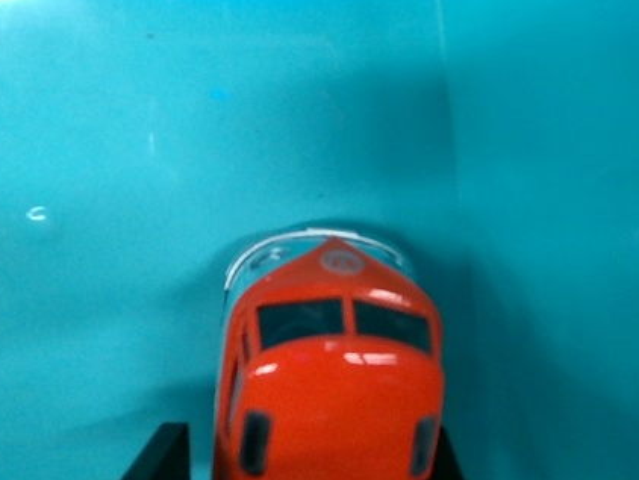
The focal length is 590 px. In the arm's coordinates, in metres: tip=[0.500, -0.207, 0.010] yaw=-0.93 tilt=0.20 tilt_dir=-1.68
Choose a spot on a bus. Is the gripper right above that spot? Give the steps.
Bus: at (329, 421)
Going straight down, the gripper lands at: (305, 454)
Error right in the image ≈ 0.001 m
Error up in the image ≈ 0.039 m
Image right, in the arm's axes = (cos(yaw), sin(yaw)) = (cos(-0.93), sin(-0.93)) = (0.598, -0.802)
Image up, in the arm's axes = (-sin(yaw), cos(yaw)) = (0.802, 0.598)
Move = error right × image right + error up × image up = 0.001 × (0.598, -0.802) + 0.039 × (0.802, 0.598) = (0.032, 0.023) m
New position = tip + move = (0.500, -0.207) + (0.032, 0.023) = (0.532, -0.184) m
Distance to move = √(0.032² + 0.023²) = 0.039 m
Lined up (within 0.02 m)? 0.039 ≥ 0.02, so no
